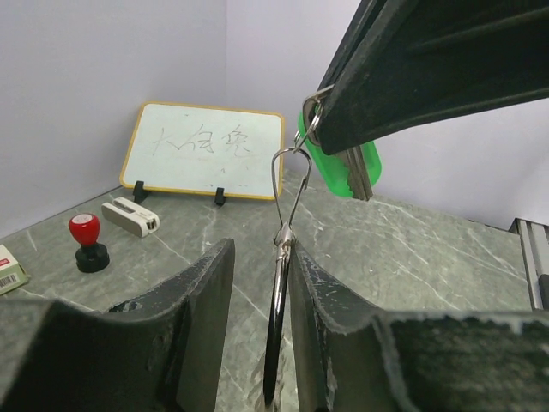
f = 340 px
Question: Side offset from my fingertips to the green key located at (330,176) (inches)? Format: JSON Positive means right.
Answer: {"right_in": 0.8}

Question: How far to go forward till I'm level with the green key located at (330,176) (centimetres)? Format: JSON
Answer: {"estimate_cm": 0.8}

